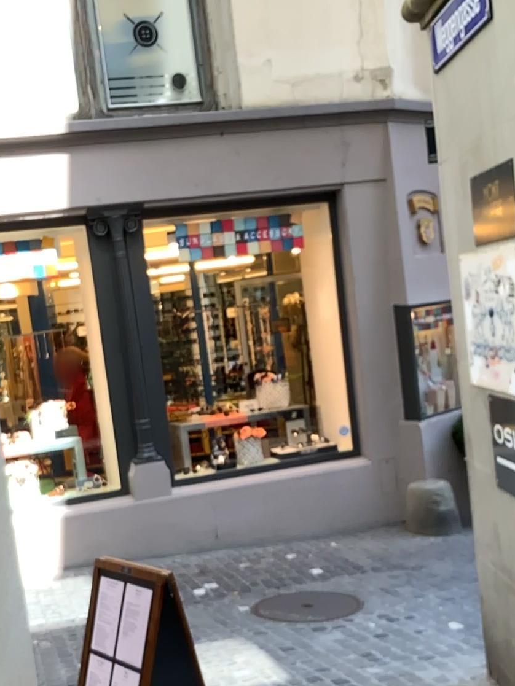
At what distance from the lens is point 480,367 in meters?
4.07

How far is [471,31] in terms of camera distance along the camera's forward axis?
3941 millimetres

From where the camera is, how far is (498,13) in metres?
3.59

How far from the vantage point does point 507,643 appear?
422 centimetres

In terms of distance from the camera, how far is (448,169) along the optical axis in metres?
4.41

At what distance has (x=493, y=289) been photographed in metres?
3.90

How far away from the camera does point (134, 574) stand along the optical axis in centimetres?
387

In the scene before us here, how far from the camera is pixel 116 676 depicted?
3766mm

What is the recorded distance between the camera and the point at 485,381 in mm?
4021
